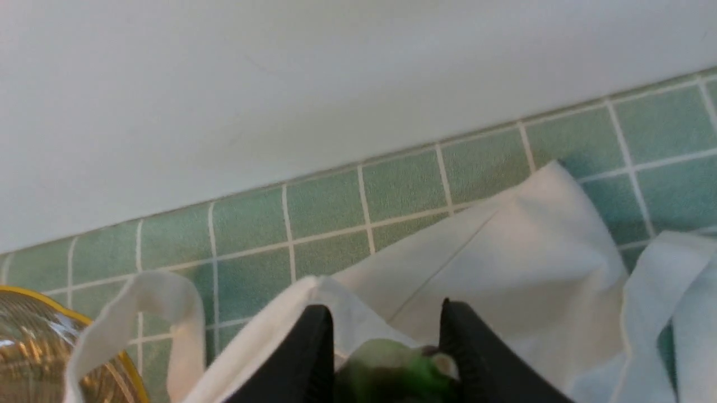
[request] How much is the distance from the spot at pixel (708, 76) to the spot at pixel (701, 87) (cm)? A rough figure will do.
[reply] Approximately 1 cm.
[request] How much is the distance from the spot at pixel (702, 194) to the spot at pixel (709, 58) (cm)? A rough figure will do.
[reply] Approximately 9 cm.
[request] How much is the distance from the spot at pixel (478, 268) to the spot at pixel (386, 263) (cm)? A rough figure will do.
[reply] Approximately 6 cm.
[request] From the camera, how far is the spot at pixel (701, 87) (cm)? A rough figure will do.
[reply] Approximately 33 cm.
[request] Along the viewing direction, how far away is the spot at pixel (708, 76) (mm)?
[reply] Approximately 336 mm.
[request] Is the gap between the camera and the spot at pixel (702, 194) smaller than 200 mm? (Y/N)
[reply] N.
